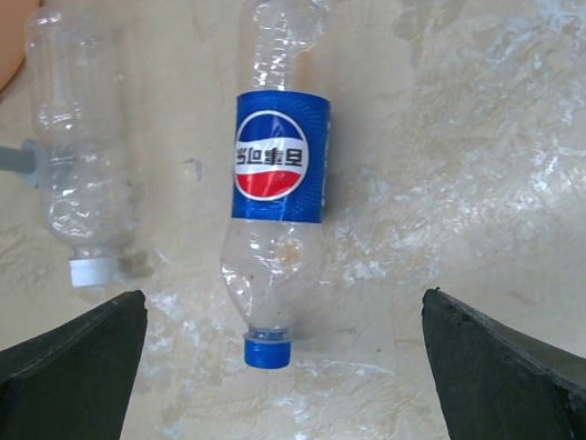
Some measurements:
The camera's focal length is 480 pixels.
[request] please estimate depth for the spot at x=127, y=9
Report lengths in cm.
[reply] 40.3 centimeters.
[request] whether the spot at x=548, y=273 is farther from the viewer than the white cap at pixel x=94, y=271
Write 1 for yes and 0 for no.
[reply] 0
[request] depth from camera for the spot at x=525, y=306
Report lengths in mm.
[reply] 284 millimeters.
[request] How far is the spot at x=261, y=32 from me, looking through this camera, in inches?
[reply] 11.7 inches.
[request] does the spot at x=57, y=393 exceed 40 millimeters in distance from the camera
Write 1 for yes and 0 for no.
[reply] 1
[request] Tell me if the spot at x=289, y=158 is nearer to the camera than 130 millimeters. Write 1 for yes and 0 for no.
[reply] 0
